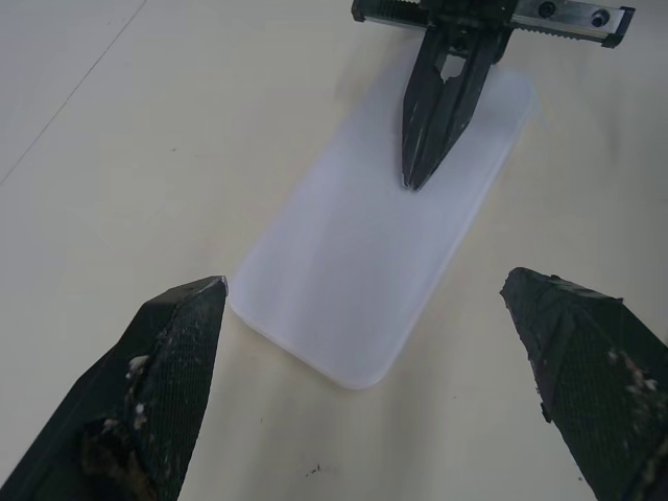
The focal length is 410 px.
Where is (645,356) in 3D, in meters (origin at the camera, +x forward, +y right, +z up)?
(0.063, 0.048, -0.016)

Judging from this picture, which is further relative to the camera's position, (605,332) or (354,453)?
(354,453)

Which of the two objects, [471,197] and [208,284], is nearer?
[208,284]

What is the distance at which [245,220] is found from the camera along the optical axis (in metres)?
0.241

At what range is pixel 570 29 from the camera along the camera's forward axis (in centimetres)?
18.2

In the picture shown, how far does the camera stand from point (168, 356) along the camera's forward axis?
69 mm

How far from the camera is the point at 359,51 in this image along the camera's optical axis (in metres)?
0.288

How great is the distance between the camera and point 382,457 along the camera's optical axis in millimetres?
195

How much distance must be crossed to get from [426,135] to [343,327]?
0.113 meters

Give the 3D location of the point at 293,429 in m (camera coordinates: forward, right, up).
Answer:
(0.202, -0.020, -0.086)

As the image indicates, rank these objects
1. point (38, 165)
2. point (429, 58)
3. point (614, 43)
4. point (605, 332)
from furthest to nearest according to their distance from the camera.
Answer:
point (38, 165)
point (429, 58)
point (614, 43)
point (605, 332)

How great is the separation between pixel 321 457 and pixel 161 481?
0.483ft

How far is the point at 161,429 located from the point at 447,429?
0.164 m

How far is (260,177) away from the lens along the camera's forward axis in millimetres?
252

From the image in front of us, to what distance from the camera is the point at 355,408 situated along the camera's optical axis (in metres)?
0.204

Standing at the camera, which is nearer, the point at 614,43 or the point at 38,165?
the point at 614,43

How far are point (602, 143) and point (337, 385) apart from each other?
8.33 inches

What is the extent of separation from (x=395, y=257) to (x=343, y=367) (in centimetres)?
6.5

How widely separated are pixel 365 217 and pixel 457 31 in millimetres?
107

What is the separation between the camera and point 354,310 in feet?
0.719

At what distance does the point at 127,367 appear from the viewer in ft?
0.206

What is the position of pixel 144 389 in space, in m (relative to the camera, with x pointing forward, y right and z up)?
(0.061, -0.028, -0.020)

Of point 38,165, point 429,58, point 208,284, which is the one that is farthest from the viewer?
point 38,165
